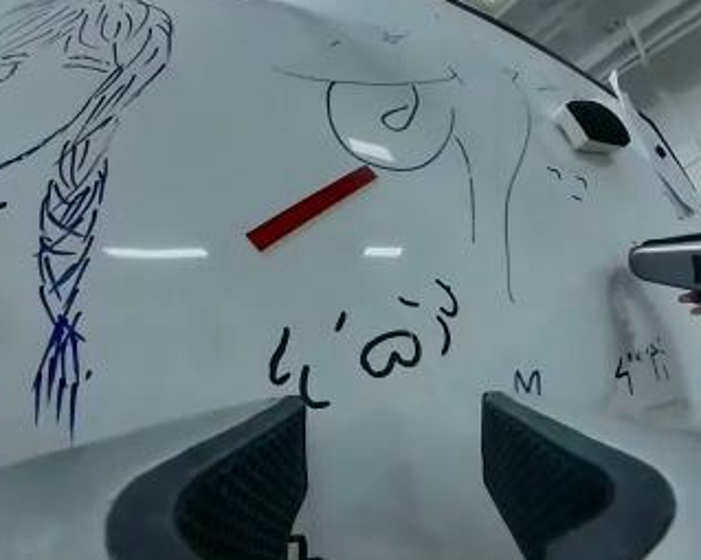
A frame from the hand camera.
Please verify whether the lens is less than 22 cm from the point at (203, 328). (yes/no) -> Yes.
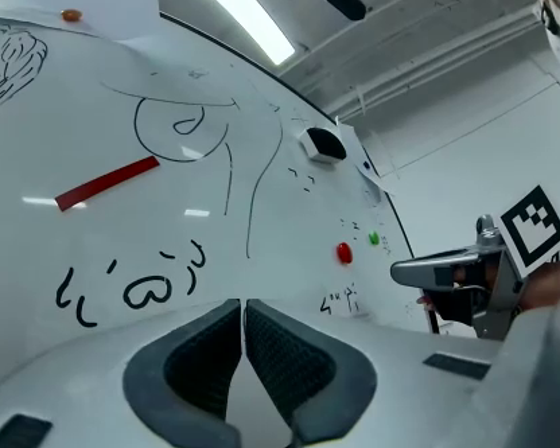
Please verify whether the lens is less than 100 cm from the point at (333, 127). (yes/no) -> Yes.
